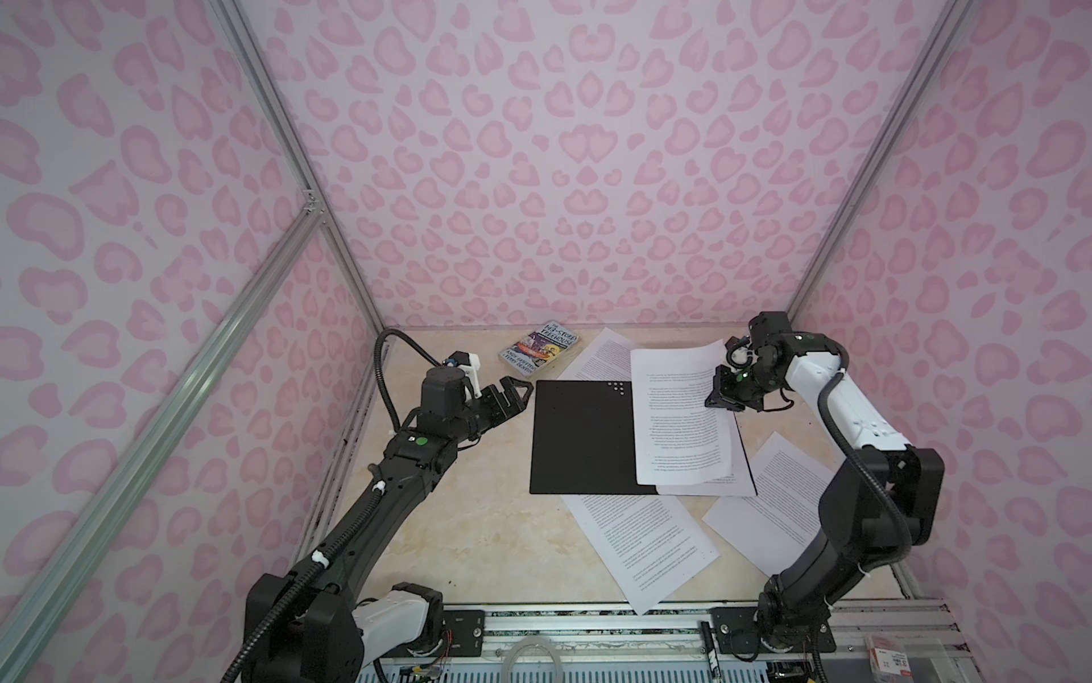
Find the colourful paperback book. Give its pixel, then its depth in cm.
(542, 346), 115.9 cm
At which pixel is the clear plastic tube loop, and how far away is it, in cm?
(559, 671), 71.2 cm
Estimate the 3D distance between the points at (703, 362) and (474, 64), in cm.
74.0
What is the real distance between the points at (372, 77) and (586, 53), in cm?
39.8
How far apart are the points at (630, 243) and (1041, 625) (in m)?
0.973
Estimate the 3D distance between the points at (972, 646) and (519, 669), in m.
0.772
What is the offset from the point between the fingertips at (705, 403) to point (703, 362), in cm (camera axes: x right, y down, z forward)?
1.4, -8.6, 5.5
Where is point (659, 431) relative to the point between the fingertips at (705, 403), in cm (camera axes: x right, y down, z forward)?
-9.5, 5.7, 0.1
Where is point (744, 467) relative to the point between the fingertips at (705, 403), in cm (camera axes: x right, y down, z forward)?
11.3, 15.0, 7.5
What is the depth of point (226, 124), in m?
0.723
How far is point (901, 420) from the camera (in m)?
0.874
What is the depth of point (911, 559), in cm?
84.9
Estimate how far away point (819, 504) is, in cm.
53.5
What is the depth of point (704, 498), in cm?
90.9
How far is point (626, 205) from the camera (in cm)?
99.2
